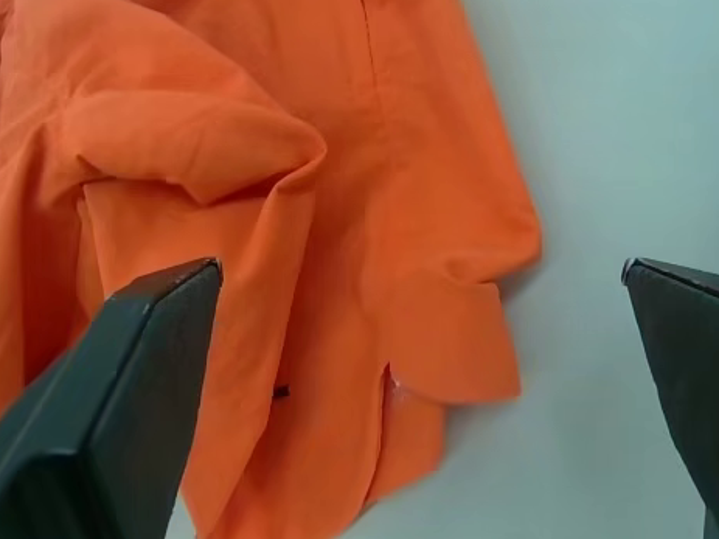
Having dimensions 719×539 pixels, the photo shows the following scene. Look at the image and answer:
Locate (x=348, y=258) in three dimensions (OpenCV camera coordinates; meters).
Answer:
(-0.003, -0.003, 0.186)

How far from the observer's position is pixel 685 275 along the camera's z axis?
0.087 m

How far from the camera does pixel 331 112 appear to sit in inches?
8.44

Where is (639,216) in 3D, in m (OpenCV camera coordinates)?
(0.080, -0.015, 0.174)

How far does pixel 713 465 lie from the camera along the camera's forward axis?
7.8 centimetres

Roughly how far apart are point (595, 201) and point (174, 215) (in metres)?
0.128

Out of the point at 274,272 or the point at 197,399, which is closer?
the point at 197,399

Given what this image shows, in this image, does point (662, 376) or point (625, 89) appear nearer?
point (662, 376)

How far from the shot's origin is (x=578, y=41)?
8.11 inches

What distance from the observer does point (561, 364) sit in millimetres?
162

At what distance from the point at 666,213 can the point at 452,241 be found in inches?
2.43

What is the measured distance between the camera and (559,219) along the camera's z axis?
18.1cm

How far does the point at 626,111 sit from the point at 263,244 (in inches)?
4.74

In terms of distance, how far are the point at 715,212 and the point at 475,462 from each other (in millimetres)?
96

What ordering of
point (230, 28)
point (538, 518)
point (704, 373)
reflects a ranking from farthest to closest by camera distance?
point (230, 28)
point (538, 518)
point (704, 373)

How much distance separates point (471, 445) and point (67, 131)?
152 mm

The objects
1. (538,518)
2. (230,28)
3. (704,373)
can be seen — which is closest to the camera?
(704,373)

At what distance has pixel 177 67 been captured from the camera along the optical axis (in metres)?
0.202

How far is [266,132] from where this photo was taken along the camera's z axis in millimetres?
184

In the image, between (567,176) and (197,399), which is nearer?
(197,399)

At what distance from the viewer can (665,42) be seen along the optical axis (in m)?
0.196

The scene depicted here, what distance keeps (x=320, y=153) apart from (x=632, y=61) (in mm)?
107

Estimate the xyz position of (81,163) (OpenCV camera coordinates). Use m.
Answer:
(-0.086, -0.033, 0.188)
